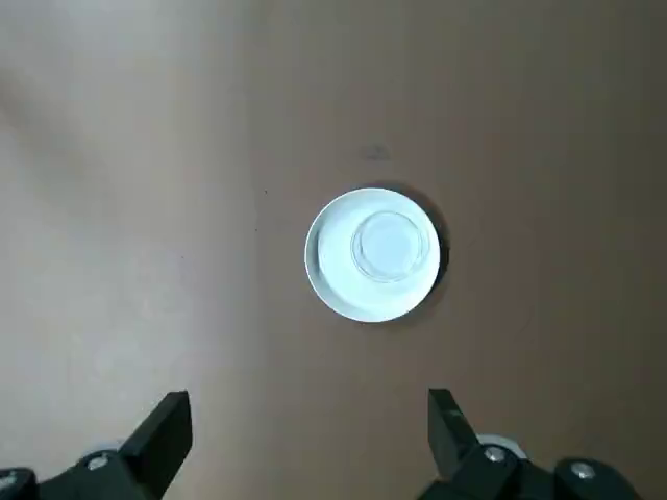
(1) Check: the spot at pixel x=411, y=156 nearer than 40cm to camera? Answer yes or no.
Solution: no
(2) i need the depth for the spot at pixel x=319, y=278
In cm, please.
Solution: Roughly 57.5cm from the viewpoint.
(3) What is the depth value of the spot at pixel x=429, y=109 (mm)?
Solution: Roughly 549mm.
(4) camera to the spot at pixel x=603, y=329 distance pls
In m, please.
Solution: Roughly 0.564m from the viewpoint.
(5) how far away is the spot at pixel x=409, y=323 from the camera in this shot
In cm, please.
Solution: Maybe 58.0cm.
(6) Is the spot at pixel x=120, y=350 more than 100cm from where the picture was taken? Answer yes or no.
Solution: no
